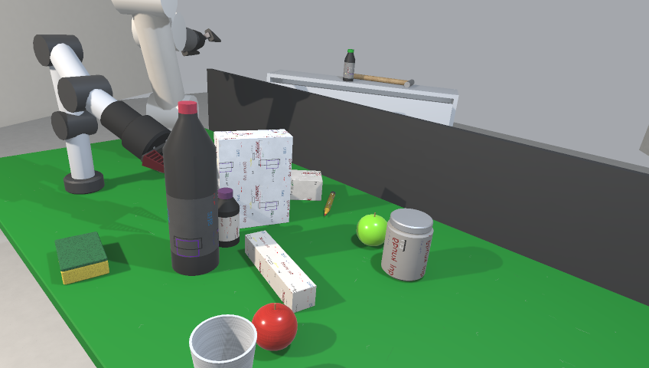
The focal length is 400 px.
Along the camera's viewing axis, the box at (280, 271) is 0.706 metres out.
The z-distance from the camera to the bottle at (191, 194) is 0.684 metres.
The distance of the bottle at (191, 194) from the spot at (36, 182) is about 0.656 metres.
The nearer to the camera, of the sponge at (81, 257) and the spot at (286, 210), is the sponge at (81, 257).
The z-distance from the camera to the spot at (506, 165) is 0.925 metres.
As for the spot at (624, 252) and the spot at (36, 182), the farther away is the spot at (36, 182).
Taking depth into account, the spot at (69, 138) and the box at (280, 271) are 0.651 metres apart.
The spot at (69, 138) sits 0.968 metres from the camera.
